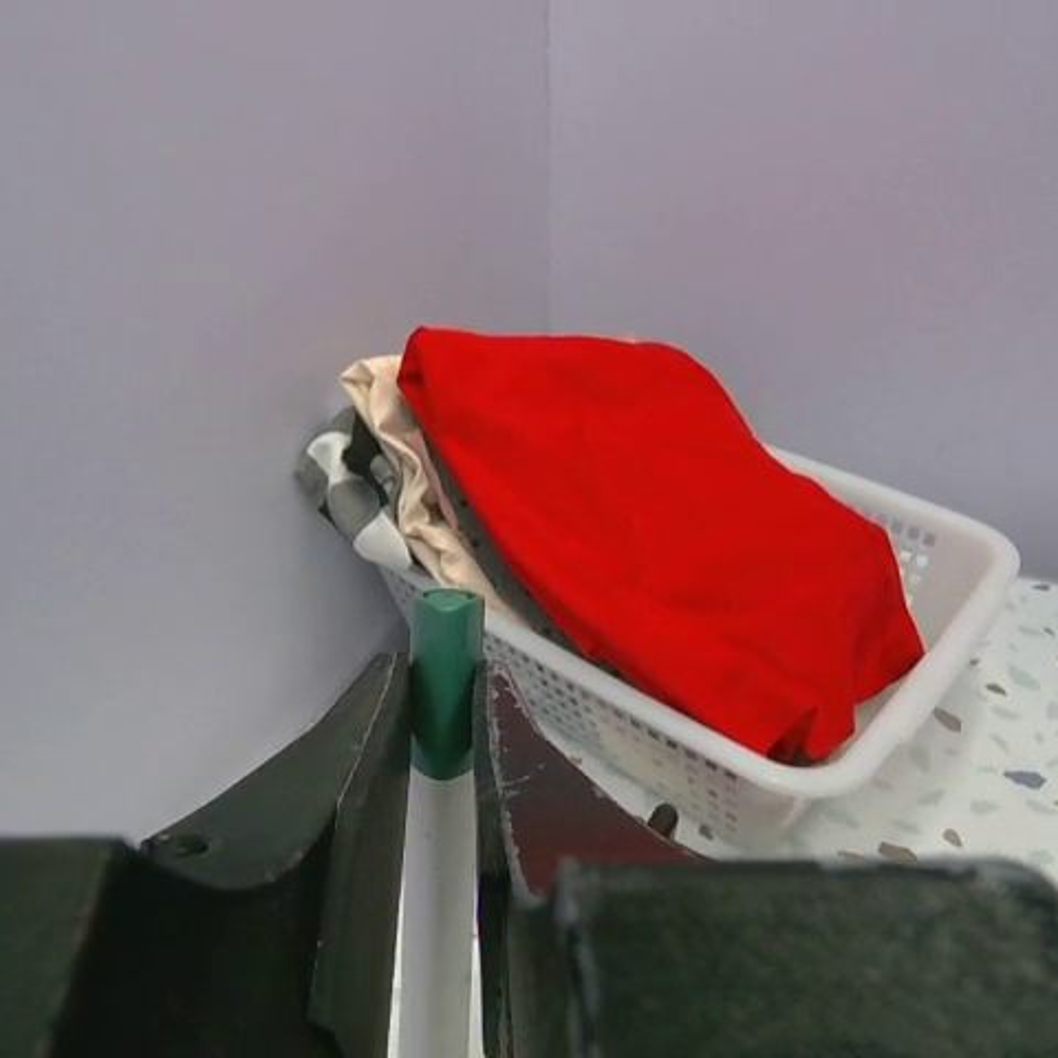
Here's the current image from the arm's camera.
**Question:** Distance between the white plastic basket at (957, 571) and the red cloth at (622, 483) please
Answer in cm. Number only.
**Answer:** 21

